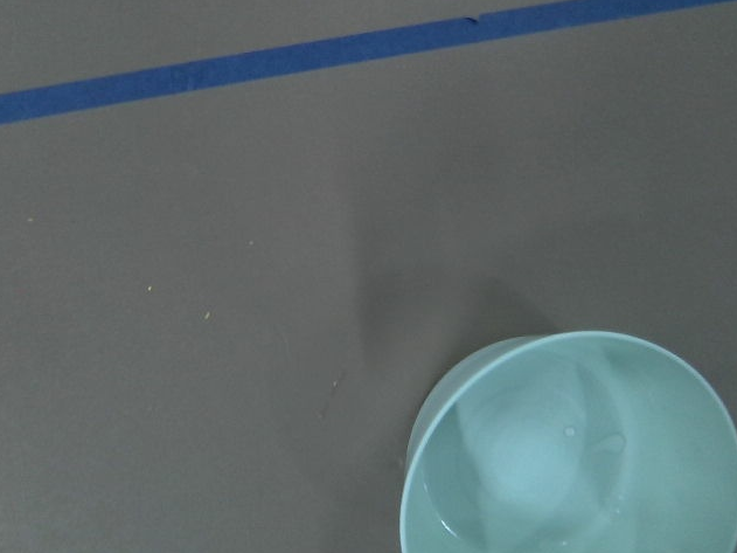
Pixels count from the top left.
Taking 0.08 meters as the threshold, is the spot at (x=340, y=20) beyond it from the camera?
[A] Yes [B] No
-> [A] Yes
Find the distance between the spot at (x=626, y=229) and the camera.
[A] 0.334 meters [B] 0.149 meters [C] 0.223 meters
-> [C] 0.223 meters
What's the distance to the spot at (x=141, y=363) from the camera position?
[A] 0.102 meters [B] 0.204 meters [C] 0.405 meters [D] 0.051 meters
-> [B] 0.204 meters
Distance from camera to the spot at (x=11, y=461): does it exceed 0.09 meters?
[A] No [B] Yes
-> [B] Yes
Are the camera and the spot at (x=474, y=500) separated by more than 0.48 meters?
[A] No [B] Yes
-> [A] No
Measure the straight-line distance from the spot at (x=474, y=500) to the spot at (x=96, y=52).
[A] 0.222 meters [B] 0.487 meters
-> [A] 0.222 meters
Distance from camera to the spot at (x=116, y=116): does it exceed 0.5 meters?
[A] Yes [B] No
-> [B] No
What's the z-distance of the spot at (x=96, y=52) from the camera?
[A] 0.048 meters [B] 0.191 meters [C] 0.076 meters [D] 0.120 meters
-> [B] 0.191 meters
